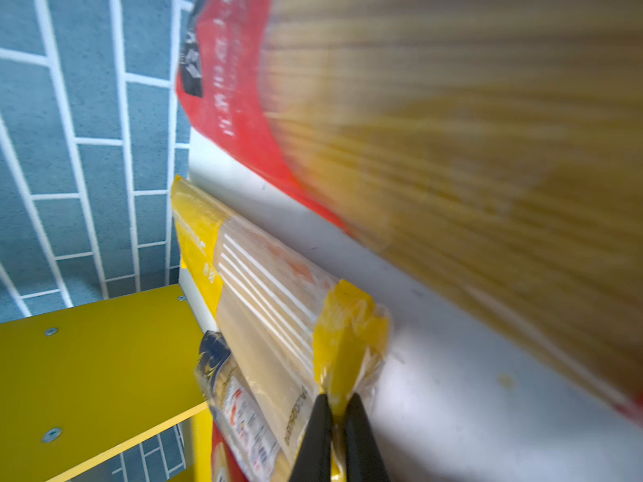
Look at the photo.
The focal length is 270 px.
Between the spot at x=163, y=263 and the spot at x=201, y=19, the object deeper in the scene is the spot at x=163, y=263.
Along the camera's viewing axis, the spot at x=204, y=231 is 18.9 centimeters out.
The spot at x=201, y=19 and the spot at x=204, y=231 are 10.8 centimeters apart.
